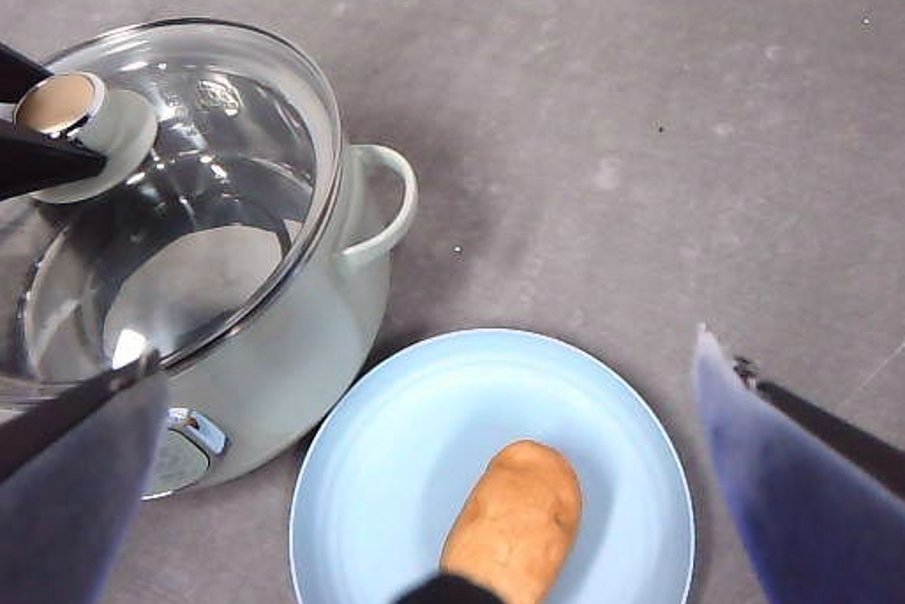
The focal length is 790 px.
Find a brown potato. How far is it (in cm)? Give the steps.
Position in the image: (514, 532)
Edge pixels: (485, 587), (558, 454)
Span in the image = √((558 - 485)² + (587 - 454)²) = 152 px
Real span ≈ 6.9 cm
Distance from the camera = focal length · real span / span in the image = 790 · 6.9 / 152 = 35.9 cm
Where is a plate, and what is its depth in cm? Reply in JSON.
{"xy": [399, 453], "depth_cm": 43.8}
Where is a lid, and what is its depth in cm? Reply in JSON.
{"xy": [20, 297], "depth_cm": 46.3}
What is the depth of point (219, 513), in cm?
44.1
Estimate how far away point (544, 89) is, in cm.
58.2
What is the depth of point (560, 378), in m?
0.442
